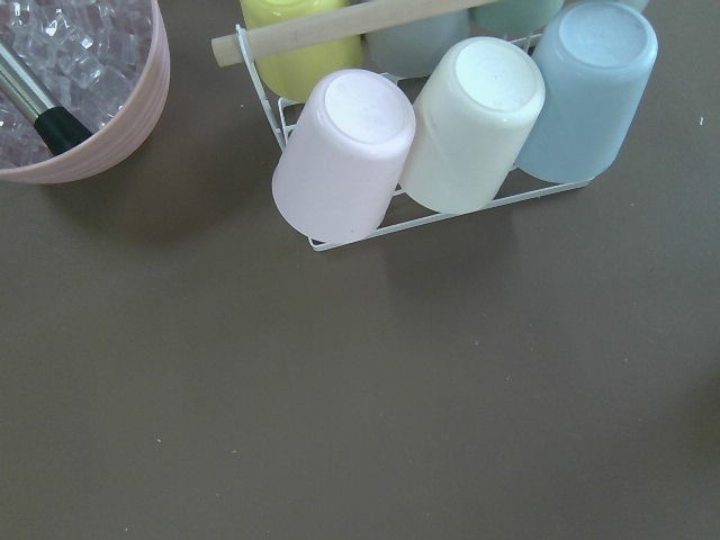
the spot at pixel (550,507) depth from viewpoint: 14.5 in.
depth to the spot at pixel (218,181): 16.8 in.
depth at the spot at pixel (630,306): 15.5 in.
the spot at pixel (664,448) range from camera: 14.7 in.
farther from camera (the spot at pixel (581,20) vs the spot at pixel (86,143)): The spot at pixel (86,143).
